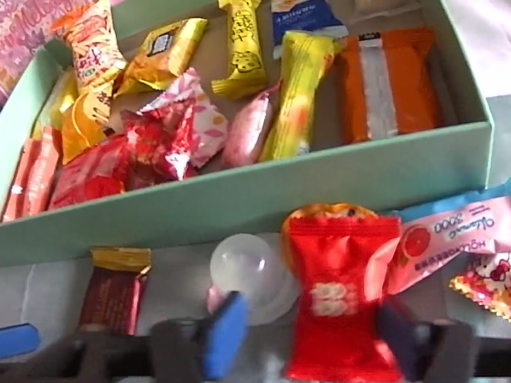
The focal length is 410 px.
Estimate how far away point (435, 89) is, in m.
0.22
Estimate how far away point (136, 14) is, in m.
0.33
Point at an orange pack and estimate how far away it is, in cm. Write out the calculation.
Location: (388, 98)
Endpoints: (342, 89), (430, 81)
Size in the image = sqrt((430 - 342)**2 + (89 - 81)**2) = 88 px
Real size ~ 4.8 cm
Distance from the camera = focal length * real size / size in the image = 410 * 4.8 / 88 = 22.4 cm
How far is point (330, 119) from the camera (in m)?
0.23
